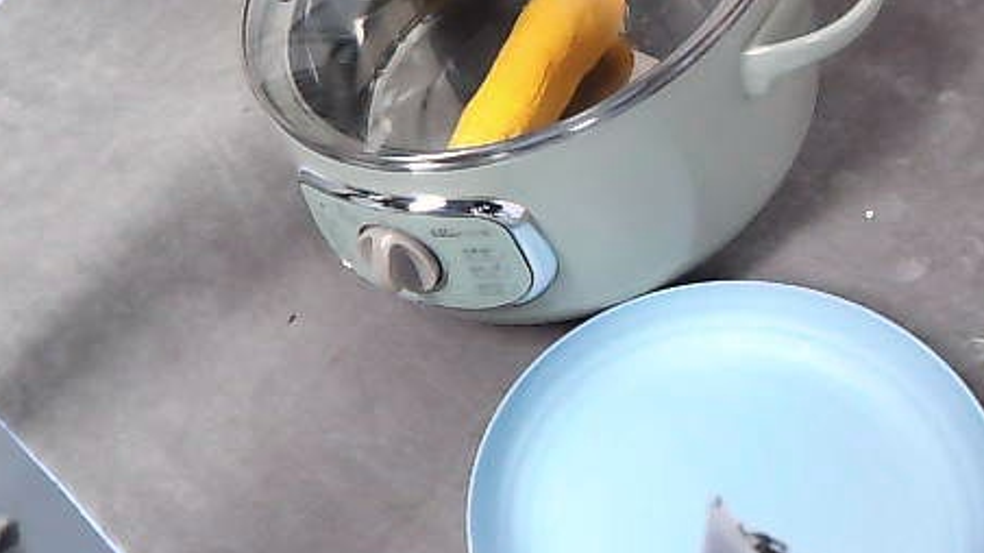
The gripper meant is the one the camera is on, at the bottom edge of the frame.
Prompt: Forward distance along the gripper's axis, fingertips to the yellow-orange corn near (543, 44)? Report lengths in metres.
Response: 0.358 meters

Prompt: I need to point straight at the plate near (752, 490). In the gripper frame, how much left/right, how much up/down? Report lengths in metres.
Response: Right: 0.154 meters, down: 0.122 meters

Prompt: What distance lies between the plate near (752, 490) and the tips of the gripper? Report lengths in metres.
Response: 0.307 meters

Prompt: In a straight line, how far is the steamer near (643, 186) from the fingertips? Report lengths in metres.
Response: 0.289 meters

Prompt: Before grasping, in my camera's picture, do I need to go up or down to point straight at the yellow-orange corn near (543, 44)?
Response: Up

